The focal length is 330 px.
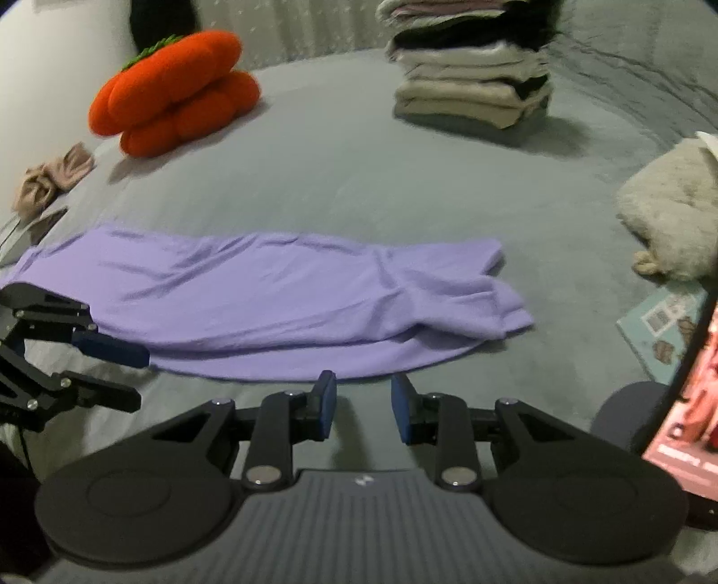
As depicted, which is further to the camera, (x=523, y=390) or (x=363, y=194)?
(x=363, y=194)

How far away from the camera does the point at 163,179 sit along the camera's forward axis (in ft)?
1.526

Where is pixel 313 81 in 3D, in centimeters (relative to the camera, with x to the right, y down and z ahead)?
(-13.4, -60.5, 78.7)

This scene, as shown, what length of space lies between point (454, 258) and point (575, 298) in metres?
0.092

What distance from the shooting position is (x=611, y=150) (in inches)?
12.86

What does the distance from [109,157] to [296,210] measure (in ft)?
3.039

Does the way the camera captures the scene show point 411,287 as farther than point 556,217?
No

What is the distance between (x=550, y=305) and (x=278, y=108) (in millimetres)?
672

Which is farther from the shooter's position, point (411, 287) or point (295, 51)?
point (295, 51)

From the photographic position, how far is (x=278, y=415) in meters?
0.085

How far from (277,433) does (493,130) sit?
1.374 feet

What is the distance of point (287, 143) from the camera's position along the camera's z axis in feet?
1.485

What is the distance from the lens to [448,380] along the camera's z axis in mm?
175

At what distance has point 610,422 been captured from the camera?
140mm

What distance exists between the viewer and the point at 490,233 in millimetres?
248

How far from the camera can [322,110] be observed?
21.82 inches

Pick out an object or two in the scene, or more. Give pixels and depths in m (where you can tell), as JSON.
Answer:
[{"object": "purple garment", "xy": [278, 292], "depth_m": 0.232}, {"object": "orange plush", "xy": [175, 90], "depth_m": 0.478}, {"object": "booklet", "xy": [659, 328]}, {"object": "beige cloth", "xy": [54, 180]}]

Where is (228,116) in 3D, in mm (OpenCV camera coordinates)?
(-285, -390, 600)
